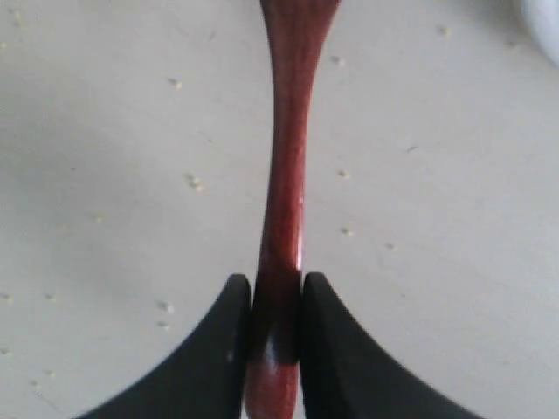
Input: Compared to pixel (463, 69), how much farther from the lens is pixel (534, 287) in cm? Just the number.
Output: 2.1
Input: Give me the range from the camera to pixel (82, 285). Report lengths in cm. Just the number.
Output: 14.7
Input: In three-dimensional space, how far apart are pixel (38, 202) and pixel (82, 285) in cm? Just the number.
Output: 3.1
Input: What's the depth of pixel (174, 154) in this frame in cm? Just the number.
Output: 13.7
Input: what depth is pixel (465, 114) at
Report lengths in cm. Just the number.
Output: 13.8
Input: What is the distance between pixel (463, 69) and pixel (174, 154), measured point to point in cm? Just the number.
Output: 9.4
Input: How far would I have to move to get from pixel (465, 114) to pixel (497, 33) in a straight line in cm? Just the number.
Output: 2.5
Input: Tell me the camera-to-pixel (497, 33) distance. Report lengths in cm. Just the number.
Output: 13.2
